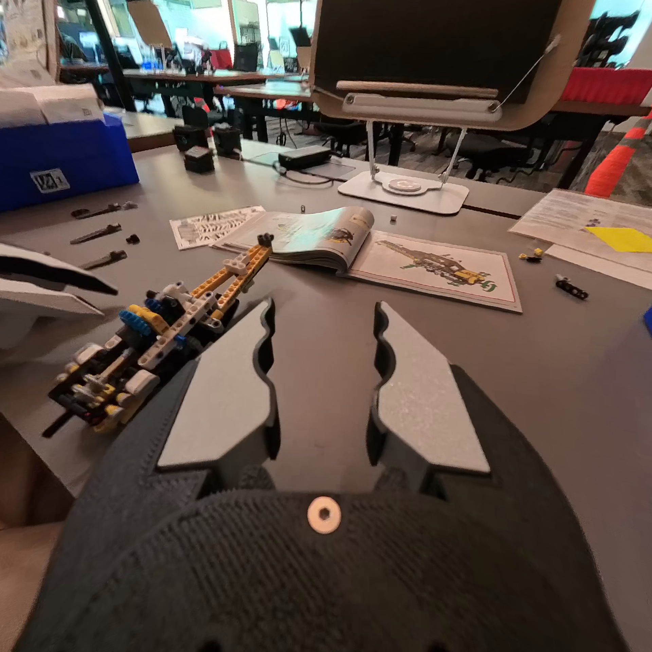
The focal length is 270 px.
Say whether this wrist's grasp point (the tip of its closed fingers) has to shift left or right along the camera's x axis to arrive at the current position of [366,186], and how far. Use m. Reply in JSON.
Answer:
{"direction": "right", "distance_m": 0.082}

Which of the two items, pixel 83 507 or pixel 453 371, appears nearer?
pixel 83 507

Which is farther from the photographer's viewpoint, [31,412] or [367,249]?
[367,249]

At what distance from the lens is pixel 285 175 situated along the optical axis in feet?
1.96

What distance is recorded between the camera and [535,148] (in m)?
1.85

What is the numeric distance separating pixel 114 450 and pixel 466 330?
10.67 inches

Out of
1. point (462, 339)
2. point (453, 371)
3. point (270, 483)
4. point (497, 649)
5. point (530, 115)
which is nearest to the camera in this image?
point (497, 649)

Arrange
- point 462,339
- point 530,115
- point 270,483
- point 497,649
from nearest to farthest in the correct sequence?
point 497,649 → point 270,483 → point 462,339 → point 530,115

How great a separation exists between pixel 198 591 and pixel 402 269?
0.33 m

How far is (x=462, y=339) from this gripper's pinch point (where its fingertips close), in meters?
0.16

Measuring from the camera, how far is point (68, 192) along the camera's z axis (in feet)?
1.55

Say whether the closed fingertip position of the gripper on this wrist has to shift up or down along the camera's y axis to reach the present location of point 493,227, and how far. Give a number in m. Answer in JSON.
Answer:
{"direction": "up", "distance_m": 0.140}

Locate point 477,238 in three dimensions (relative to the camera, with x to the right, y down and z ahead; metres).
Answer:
(0.224, -0.129, 0.403)

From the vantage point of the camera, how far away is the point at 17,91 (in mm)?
377

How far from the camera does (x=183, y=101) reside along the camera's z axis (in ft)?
7.55

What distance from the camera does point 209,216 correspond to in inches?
17.45

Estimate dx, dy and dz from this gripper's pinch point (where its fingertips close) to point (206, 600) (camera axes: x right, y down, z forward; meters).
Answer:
(-0.018, 0.055, -0.112)

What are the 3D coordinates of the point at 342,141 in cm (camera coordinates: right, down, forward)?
(12.3, -134.6, 199.5)

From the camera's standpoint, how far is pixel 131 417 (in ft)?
0.61

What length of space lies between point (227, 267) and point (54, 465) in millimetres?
183

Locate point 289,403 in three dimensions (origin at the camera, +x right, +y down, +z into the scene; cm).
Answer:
(-2.7, 5.8, 20.2)

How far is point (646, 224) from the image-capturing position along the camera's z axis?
1.460 feet

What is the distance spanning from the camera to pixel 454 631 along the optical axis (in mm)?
38

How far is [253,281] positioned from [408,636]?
30.8cm

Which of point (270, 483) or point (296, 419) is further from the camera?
point (296, 419)

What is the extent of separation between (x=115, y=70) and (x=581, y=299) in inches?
75.04

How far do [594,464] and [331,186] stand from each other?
1.843 feet
